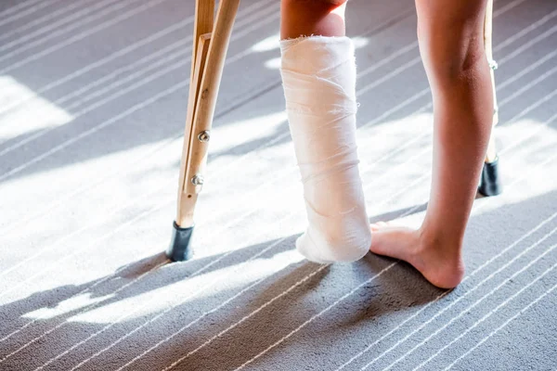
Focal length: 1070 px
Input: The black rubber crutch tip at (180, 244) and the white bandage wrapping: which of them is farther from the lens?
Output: The black rubber crutch tip
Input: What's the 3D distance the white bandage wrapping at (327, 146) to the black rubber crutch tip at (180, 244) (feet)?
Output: 1.1 ft
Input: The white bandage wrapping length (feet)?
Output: 0.9 ft
